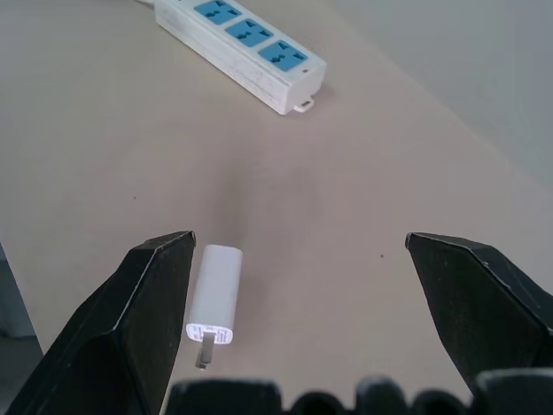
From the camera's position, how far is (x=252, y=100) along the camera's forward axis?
1.023ft

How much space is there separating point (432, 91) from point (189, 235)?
35.9 cm

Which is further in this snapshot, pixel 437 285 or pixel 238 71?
pixel 238 71

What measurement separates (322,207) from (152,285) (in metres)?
0.201

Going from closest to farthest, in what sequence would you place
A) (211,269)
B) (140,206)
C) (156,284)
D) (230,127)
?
(156,284) < (211,269) < (140,206) < (230,127)

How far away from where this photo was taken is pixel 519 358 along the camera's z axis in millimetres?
62

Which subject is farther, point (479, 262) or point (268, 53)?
point (268, 53)

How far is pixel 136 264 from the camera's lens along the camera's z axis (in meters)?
0.070

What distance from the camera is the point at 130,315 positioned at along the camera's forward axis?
61mm

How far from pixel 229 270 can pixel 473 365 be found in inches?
5.11

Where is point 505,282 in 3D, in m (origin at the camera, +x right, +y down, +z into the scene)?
(0.043, 0.014, 0.066)

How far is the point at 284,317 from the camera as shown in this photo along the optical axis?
0.208 metres

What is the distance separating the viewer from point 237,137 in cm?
28.5

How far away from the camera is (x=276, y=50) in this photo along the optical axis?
30.5cm

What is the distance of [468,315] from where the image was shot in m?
0.075

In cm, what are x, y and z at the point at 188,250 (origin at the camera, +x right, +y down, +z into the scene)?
(-2.5, 1.2, 9.9)

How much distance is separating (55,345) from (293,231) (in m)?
0.193

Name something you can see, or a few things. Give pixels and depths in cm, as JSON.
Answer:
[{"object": "charger", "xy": [216, 293], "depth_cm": 17.8}]
